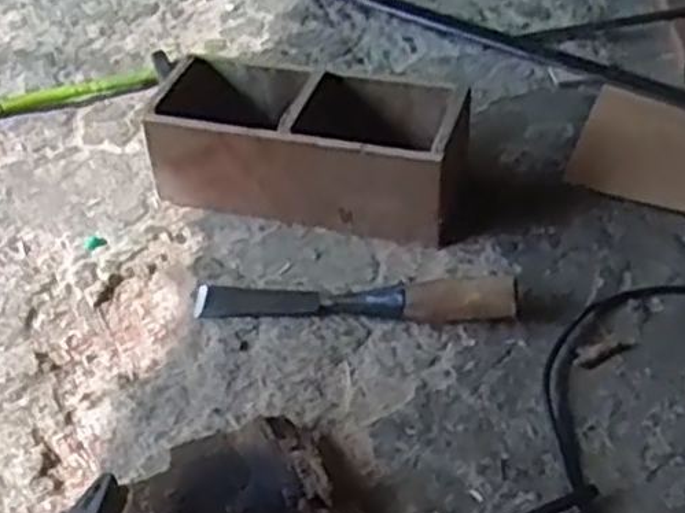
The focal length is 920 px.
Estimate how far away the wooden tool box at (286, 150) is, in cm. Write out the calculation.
Endpoints: (143, 127), (464, 168)
Physical size ~ 31.9 cm
Size in the image = sqrt((464 - 143)**2 + (168 - 127)**2) = 324 px
Depth = focal length * physical size / size in the image = 920 * 31.9 / 324 = 90.6 cm
